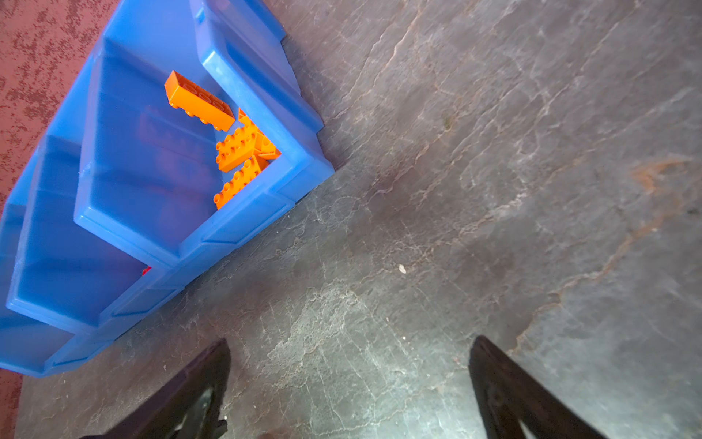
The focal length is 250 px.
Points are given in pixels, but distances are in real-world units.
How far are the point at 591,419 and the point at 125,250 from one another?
29.8cm

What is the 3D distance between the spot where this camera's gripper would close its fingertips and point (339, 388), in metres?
0.100

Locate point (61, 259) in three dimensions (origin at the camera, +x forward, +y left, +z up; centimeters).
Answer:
(26.0, 30.1, -4.7)

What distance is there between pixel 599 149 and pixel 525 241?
0.185 feet

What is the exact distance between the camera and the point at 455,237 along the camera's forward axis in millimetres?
153

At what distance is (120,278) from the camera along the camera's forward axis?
0.290 meters

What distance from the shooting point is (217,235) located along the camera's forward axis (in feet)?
0.635

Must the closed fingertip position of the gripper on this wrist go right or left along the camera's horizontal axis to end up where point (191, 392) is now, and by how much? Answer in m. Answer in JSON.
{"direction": "left", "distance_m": 0.045}

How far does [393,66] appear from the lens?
20.1 centimetres

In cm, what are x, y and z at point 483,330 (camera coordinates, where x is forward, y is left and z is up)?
(13.7, -7.6, -6.1)

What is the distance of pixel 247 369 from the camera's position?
0.709 ft

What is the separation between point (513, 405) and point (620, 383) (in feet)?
0.271

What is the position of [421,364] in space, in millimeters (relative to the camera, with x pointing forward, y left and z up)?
(149, -45, -86)

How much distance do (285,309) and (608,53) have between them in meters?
0.260

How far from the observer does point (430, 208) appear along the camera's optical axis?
6.47 inches

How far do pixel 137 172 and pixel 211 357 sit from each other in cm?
19.3

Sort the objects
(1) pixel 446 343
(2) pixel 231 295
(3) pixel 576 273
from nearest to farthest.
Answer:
1. (3) pixel 576 273
2. (1) pixel 446 343
3. (2) pixel 231 295

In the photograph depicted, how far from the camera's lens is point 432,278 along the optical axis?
0.155 meters

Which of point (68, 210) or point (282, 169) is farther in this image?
point (68, 210)

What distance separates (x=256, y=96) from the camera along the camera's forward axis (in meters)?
0.135

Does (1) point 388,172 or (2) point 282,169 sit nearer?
(2) point 282,169

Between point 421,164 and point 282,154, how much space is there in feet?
0.310

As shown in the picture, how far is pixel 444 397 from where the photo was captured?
0.140 metres

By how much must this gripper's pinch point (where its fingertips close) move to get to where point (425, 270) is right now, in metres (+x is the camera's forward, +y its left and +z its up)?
(0.064, -0.052, 0.016)

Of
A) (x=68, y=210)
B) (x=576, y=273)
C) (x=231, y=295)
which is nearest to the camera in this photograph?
(x=576, y=273)

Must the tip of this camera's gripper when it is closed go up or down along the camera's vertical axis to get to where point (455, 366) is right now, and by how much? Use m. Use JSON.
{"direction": "down", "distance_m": 0.031}
